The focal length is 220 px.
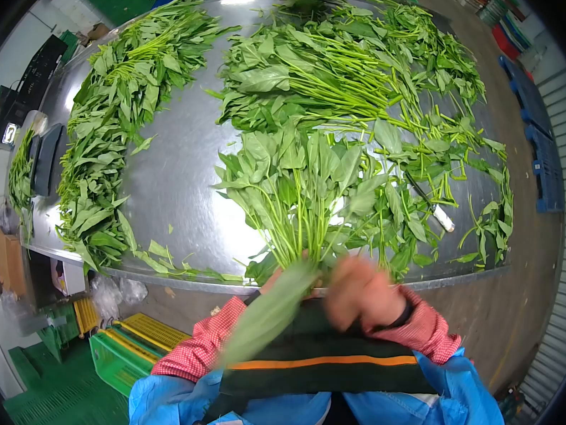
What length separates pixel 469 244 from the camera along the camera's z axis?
17.55 inches

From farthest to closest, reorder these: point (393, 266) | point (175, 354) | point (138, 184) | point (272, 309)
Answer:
point (138, 184) > point (393, 266) > point (175, 354) > point (272, 309)

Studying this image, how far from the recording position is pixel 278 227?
399 mm

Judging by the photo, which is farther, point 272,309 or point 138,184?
point 138,184

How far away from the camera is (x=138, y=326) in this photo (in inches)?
42.98

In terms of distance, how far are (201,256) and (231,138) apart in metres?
0.290

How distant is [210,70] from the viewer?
0.507 m

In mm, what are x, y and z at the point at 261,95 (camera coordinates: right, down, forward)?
(-47, -273, 456)

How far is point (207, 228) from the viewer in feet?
1.595

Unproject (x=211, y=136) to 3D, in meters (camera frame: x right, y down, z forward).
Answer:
(-0.173, -0.188, 0.492)

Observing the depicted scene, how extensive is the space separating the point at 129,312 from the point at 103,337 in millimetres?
619

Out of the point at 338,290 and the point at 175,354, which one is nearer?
the point at 338,290

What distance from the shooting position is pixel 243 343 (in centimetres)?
20.4

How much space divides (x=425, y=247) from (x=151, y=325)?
1638mm

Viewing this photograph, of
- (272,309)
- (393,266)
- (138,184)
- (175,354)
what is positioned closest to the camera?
(272,309)

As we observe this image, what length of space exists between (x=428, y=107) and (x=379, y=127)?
22.1 centimetres

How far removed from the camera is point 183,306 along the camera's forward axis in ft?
4.254

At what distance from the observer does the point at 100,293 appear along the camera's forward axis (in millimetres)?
1322

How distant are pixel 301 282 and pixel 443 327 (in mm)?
252

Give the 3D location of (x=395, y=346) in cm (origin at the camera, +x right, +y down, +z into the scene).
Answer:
(14.9, 17.2, 21.8)

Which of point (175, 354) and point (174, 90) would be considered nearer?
point (175, 354)

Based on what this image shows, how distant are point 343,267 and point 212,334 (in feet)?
0.781

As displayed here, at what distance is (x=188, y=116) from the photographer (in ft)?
1.639
